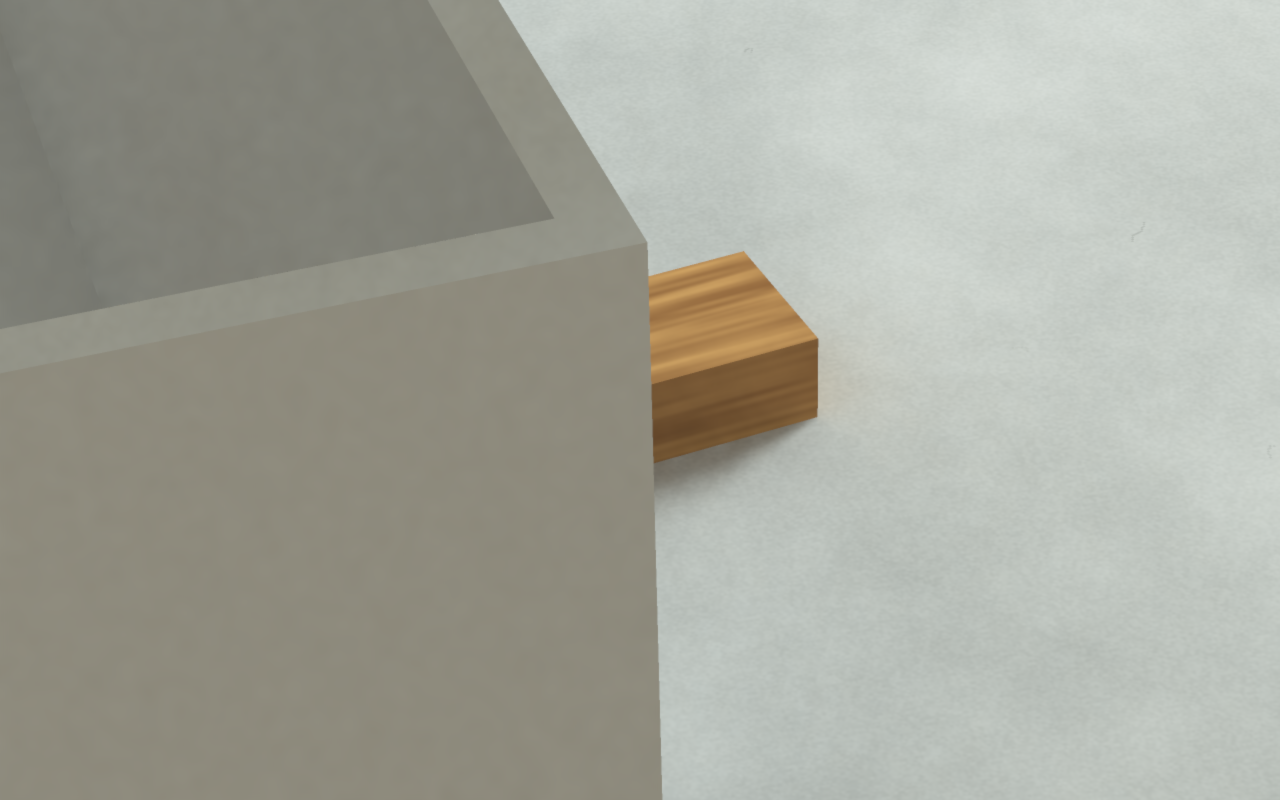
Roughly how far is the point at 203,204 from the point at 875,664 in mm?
117

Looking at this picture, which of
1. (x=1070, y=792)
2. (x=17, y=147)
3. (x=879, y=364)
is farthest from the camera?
(x=17, y=147)

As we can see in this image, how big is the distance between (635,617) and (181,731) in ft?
0.105

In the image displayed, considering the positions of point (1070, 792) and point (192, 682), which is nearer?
point (192, 682)

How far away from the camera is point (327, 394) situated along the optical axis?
0.220 m

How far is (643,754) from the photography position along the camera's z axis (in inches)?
9.69

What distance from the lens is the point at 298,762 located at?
9.30 inches

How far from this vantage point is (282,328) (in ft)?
0.708

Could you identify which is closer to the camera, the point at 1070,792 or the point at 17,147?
the point at 1070,792

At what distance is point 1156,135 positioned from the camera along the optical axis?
1.812 feet

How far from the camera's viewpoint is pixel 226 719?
23.2 cm

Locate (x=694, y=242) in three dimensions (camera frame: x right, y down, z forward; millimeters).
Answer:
(8, -24, 530)

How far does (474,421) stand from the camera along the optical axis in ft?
0.737

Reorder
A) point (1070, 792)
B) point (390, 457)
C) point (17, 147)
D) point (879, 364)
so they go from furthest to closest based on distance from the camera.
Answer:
point (17, 147) → point (879, 364) → point (1070, 792) → point (390, 457)

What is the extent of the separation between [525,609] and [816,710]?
0.210 meters

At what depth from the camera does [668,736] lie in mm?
438

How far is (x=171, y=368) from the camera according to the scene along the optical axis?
215 millimetres

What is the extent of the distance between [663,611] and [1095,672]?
0.189 feet

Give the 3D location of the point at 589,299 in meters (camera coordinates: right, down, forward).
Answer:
(-0.003, -0.006, 0.222)

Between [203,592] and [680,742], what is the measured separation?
216 mm

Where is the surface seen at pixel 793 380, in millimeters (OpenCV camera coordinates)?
(22, -3, 487)

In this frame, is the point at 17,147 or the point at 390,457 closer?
the point at 390,457
